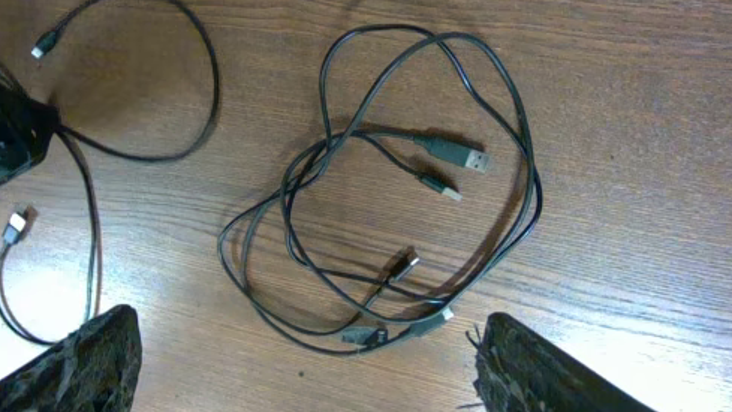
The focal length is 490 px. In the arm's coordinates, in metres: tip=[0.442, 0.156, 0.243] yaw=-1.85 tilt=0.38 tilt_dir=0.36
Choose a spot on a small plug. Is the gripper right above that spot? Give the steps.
Small plug: at (433, 182)
Going straight down, the gripper lands at: (400, 162)
Gap right in the image: about 0.023 m
Gap up in the image: about -0.011 m
Image right, in the arm's axes = (cos(yaw), sin(yaw)) = (cos(-1.85), sin(-1.85)) = (-0.276, -0.961)
Image up, in the arm's axes = (-sin(yaw), cos(yaw)) = (0.961, -0.276)
Move = gap right * image right + gap up * image up = 0.023 * (-0.276, -0.961) + (-0.011) * (0.961, -0.276) = (-0.017, -0.019) m
Target = tip + move = (0.442, 0.156) + (-0.017, -0.019) = (0.425, 0.137) m
Distance to move = sqrt((-0.017)^2 + (-0.019)^2) = 0.025 m
Lined up (within 0.02 m)? 0.025 >= 0.02, so no
